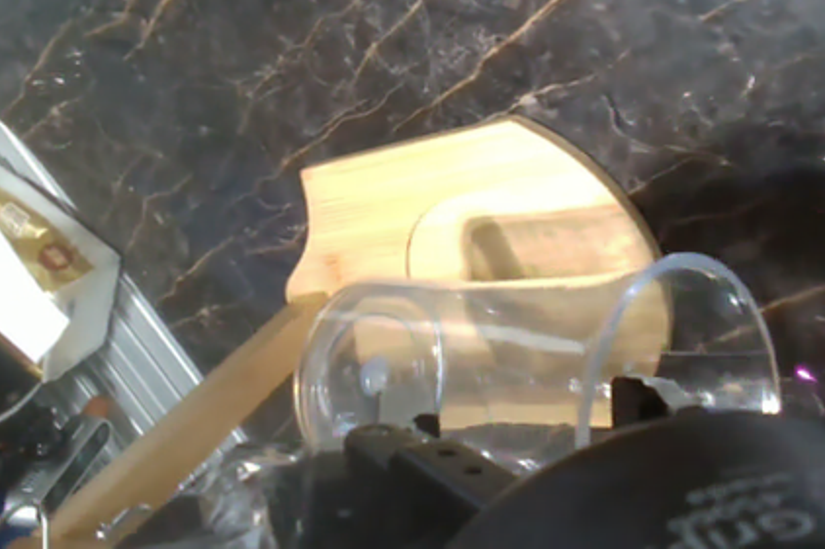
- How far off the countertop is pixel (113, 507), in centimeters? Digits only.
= 17.6
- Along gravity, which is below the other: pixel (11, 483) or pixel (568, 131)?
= pixel (568, 131)
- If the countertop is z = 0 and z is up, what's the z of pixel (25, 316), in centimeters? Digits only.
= 6.0
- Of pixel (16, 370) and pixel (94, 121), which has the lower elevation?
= pixel (94, 121)
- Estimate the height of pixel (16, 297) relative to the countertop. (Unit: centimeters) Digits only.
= 5.8
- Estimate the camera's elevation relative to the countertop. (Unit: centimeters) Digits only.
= 33.2
